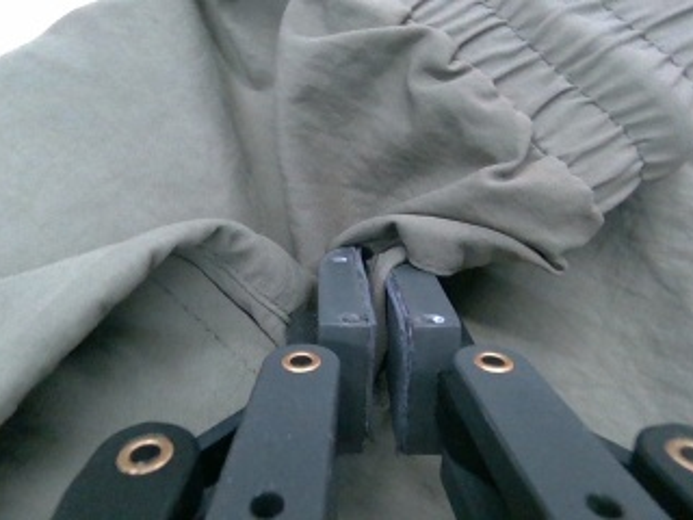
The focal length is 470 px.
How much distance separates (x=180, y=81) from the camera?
15.3cm

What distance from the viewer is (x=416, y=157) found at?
10.9 centimetres

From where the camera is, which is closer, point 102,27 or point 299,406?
point 299,406

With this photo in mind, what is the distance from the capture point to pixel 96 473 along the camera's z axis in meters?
0.051

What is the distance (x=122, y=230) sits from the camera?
0.128 metres

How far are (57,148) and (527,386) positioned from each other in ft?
0.452

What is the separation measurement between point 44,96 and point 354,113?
3.90 inches

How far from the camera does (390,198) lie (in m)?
0.116

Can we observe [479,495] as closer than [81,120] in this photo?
Yes

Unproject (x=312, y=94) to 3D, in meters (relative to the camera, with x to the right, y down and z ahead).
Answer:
(-0.008, -0.041, 0.117)

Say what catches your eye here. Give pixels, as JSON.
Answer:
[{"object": "elastic waistband", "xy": [568, 98]}, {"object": "cloth", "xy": [382, 254]}]

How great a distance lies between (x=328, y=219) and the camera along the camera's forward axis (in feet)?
0.405

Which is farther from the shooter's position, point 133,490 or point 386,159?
point 386,159

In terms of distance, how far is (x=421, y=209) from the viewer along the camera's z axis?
0.102 meters

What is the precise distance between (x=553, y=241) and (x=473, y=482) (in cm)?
5.2

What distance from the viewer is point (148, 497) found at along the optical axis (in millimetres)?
48

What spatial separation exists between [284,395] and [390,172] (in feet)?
0.221

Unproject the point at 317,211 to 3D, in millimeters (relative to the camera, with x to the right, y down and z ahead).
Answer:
(-8, -13, 124)
